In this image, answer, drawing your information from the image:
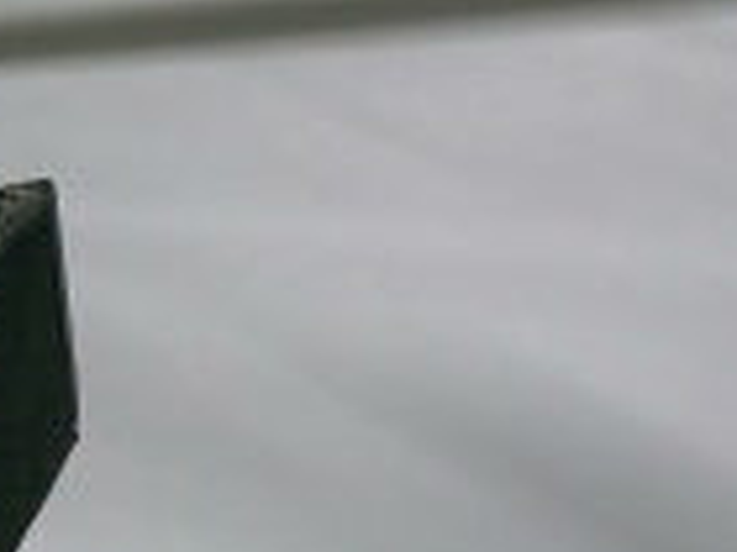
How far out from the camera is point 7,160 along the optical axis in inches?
14.30

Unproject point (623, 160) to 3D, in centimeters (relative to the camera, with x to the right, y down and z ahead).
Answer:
(7.3, -3.4, 32.2)

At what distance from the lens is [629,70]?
0.35 m

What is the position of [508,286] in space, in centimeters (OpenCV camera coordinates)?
(3.6, 0.2, 29.5)

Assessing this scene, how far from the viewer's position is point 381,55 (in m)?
0.38

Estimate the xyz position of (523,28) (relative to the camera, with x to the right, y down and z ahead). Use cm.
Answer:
(5.0, -8.0, 36.1)

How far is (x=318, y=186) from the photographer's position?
333 mm

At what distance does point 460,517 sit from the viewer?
0.825 ft

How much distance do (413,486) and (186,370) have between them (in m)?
0.07

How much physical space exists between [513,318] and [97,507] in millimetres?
107

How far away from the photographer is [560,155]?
327 millimetres

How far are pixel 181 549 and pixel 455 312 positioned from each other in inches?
3.42

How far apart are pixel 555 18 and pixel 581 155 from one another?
5.1 centimetres

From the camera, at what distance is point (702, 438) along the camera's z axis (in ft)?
0.84

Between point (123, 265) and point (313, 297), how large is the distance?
0.187 feet

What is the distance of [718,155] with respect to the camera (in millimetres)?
318

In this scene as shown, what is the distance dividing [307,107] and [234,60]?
0.04 metres

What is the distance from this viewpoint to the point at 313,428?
0.900 ft
